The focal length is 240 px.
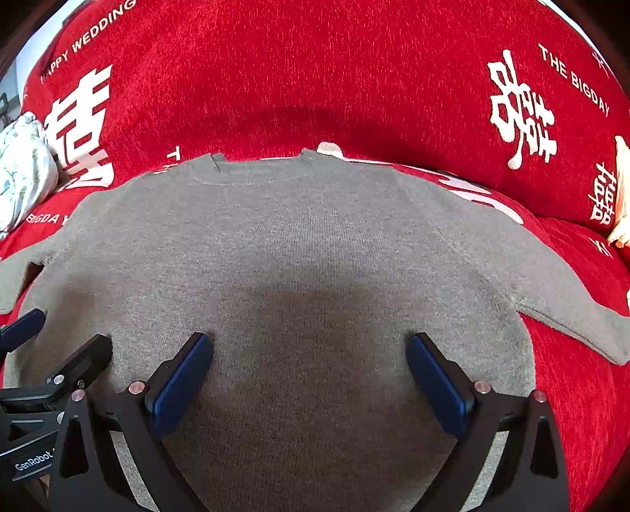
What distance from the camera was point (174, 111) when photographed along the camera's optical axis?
265 millimetres

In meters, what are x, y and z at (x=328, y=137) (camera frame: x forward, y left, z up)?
(0.297, -0.027, 0.179)

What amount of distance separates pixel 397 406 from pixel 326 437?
33 millimetres

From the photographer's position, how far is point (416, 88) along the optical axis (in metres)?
0.22

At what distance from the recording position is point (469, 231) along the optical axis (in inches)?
6.90

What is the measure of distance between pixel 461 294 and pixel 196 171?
11.48 inches

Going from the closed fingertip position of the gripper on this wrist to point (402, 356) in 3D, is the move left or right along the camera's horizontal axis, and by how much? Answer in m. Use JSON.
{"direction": "right", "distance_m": 0.044}

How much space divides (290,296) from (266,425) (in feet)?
0.22

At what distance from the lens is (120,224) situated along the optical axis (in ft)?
0.61

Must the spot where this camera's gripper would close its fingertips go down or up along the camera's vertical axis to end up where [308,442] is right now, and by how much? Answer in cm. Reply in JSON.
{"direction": "down", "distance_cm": 3.3}

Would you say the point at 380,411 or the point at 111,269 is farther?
the point at 111,269

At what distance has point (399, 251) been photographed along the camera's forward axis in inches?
6.12

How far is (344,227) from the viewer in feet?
0.57

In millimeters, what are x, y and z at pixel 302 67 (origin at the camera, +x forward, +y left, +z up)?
(221, 7, 246)

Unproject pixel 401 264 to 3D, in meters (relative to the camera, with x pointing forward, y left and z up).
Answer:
(0.146, -0.059, 0.002)

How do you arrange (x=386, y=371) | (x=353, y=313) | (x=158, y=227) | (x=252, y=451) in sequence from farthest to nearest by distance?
(x=158, y=227), (x=353, y=313), (x=386, y=371), (x=252, y=451)

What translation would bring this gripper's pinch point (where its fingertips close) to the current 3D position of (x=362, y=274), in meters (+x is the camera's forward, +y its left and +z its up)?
(0.011, -0.031, 0.033)

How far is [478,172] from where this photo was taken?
0.916ft

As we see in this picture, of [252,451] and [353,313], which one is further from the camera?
[353,313]

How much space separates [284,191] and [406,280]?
135 millimetres

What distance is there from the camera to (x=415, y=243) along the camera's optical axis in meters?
0.16

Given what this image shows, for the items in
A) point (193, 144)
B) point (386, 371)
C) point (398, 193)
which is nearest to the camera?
point (386, 371)

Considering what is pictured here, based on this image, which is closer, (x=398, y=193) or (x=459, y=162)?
(x=398, y=193)

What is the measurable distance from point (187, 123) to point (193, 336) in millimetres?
335

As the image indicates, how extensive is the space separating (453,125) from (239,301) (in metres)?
0.33

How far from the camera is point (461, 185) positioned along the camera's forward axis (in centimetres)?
28.6

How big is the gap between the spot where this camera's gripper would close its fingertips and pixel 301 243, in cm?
6.1
